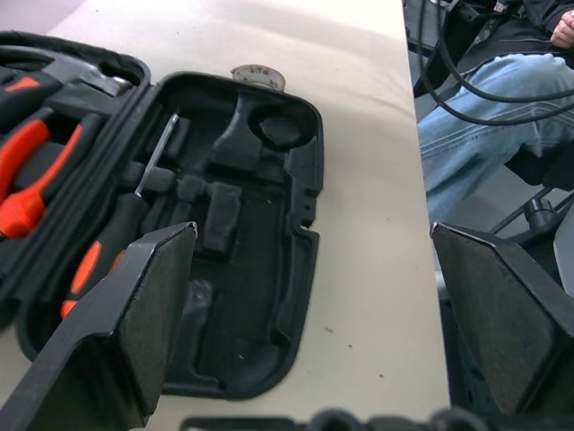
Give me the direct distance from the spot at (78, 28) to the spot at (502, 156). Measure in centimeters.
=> 86.3 cm.
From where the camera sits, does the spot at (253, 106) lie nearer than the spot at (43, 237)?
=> Nope.
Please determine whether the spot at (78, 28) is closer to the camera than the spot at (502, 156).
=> Yep.
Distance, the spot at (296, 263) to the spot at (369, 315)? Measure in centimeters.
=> 6.2 cm.
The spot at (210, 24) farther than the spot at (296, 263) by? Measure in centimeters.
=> 19.6 cm.
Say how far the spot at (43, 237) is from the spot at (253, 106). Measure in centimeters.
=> 18.2 cm.
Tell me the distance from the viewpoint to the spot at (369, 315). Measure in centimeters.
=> 23.0 cm.
